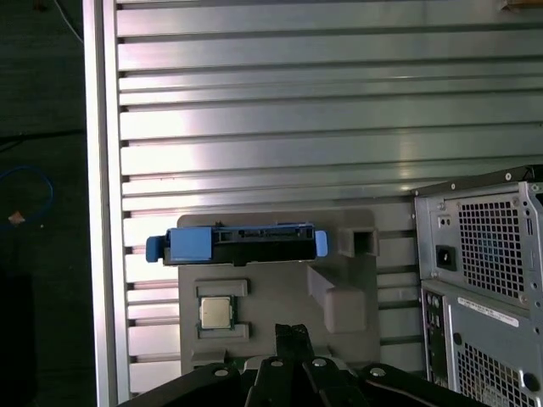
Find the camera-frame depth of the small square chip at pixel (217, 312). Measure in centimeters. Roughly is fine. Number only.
35

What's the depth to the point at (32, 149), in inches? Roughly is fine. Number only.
46

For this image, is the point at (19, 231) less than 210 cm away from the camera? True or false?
true

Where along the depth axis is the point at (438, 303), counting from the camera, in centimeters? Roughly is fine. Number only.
33

